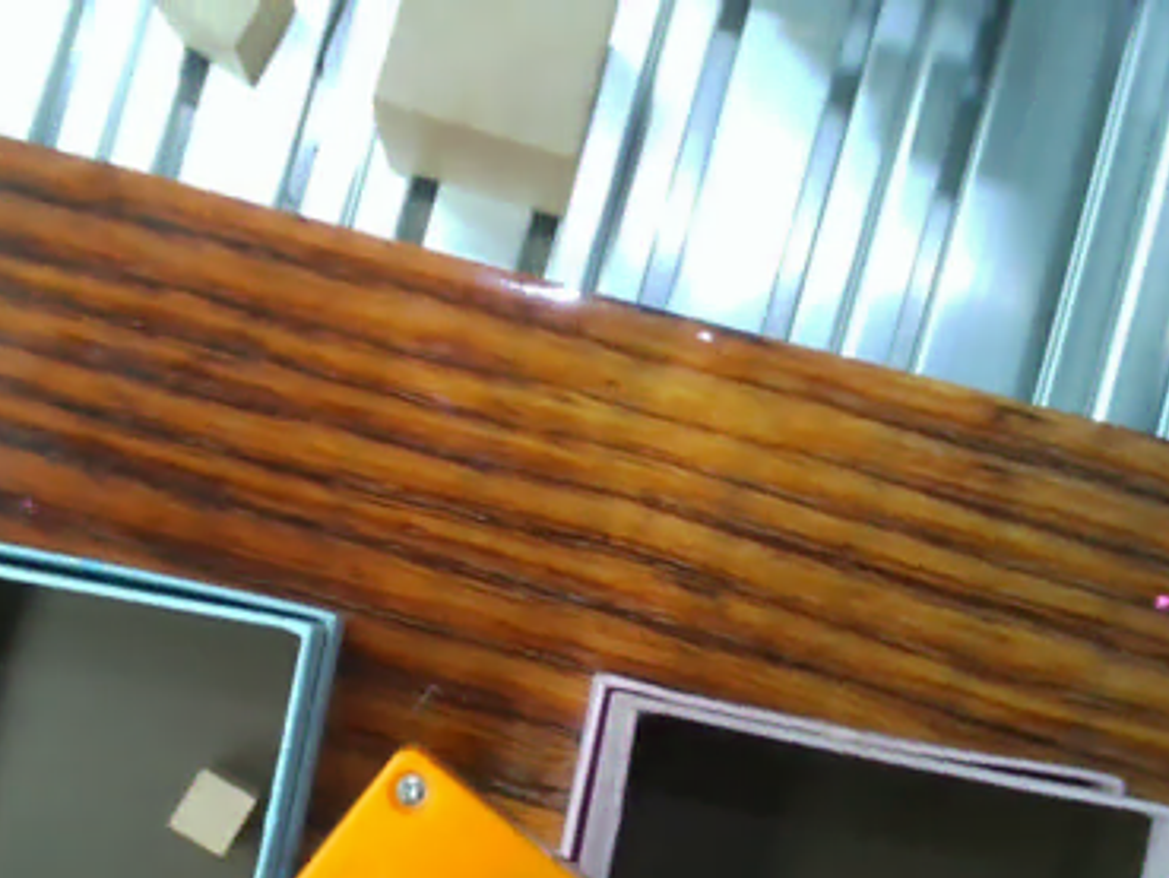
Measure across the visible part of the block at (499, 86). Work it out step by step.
Physical size ≈ 5.9 cm
Endpoints: (388, 58), (591, 109)
Size in pixels = √((591 − 388)² + (109 − 58)²) = 209 px
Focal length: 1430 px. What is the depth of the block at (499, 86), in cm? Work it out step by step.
Distance from the camera = focal length × physical size / size in pixels = 1430 × 5.9 / 209 = 40.4 cm
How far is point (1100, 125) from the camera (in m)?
0.457
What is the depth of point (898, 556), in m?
0.448
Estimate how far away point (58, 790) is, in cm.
44.1
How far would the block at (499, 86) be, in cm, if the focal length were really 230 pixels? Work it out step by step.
Distance from the camera = focal length × physical size / size in pixels = 230 × 5.9 / 209 = 6.5 cm
